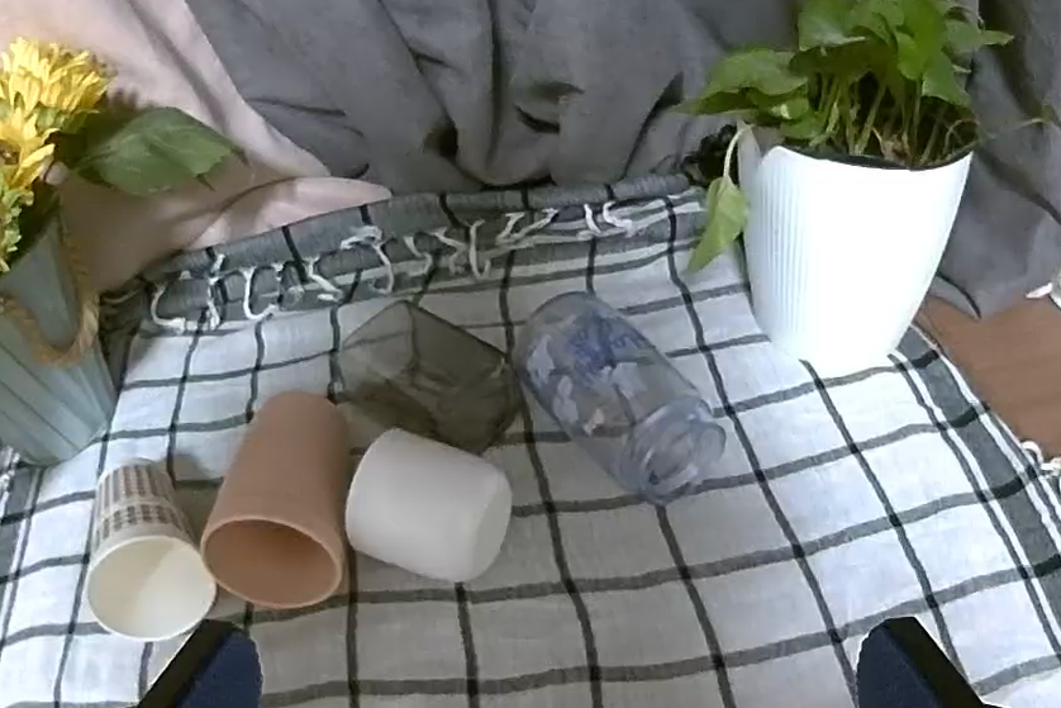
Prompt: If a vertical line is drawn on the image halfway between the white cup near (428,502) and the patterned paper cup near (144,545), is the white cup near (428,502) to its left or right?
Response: right

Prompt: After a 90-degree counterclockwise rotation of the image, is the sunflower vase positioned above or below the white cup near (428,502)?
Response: below

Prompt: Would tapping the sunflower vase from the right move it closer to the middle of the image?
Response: no

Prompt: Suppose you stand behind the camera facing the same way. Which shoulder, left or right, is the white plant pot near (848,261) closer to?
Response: right

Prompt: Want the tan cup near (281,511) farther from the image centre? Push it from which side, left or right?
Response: right

